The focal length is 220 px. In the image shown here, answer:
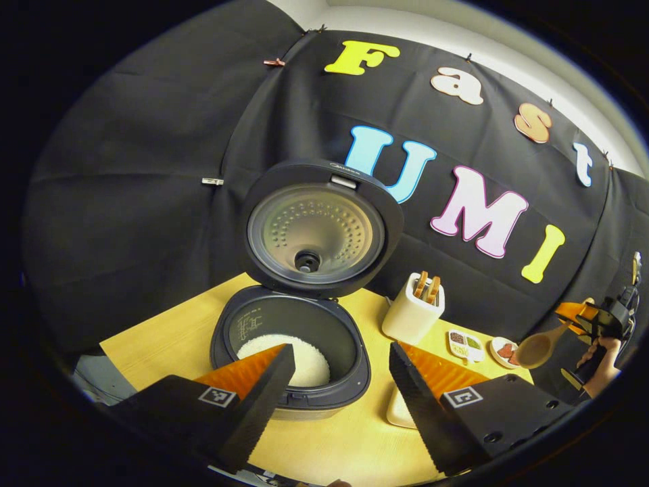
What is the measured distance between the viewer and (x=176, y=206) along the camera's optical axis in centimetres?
69.8

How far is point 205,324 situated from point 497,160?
3.601 feet

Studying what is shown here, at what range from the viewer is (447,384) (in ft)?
0.231

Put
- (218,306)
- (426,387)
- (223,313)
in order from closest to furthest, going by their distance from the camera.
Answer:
(426,387), (223,313), (218,306)

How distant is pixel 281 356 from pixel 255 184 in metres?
0.211

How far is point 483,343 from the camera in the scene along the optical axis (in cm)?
56.4

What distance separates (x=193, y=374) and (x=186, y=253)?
72.8 centimetres

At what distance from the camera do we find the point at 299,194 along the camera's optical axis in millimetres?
262

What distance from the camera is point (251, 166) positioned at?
0.840 m

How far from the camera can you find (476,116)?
1.814ft

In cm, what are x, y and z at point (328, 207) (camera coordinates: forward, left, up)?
(28.2, -0.4, 5.3)

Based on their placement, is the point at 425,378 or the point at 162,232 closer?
the point at 425,378

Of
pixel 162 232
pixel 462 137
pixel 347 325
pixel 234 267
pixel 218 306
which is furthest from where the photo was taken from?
pixel 234 267

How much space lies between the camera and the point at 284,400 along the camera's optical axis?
0.180m

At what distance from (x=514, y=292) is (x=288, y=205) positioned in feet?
3.249

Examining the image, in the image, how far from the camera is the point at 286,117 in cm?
75.8

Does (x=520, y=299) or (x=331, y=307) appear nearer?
(x=331, y=307)

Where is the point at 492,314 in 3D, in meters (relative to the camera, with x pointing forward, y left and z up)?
(0.696, -0.739, -0.362)

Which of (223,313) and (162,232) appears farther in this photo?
(162,232)

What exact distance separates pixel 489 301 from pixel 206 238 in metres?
1.318

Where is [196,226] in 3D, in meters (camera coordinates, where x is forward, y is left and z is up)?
(0.838, 0.572, 0.088)

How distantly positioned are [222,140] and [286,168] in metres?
0.765

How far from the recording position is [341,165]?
249mm
